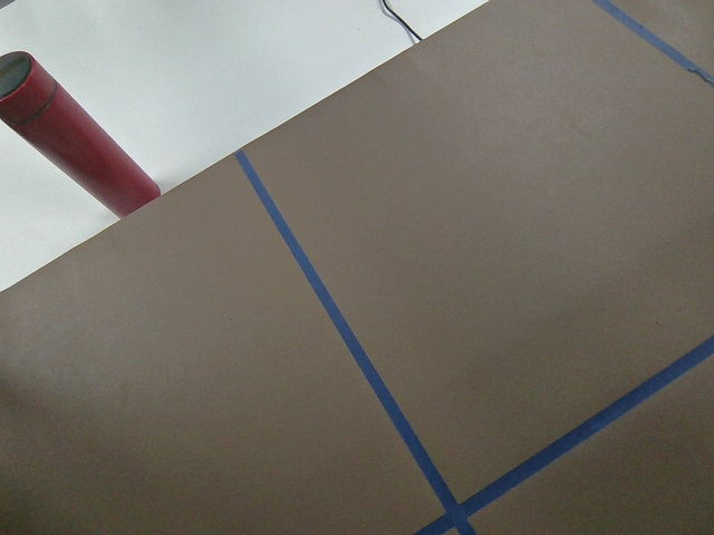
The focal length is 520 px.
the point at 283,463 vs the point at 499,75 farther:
point at 499,75
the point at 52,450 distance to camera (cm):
44
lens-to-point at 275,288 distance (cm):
47
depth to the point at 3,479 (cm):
44
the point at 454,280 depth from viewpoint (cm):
44
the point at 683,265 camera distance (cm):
41
